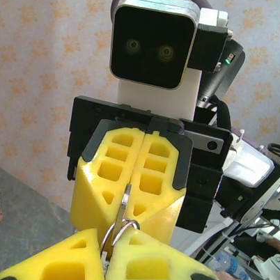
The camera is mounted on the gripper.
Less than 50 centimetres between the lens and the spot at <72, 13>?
No
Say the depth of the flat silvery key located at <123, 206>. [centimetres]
About 10.5 centimetres
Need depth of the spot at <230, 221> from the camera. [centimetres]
About 49.3 centimetres
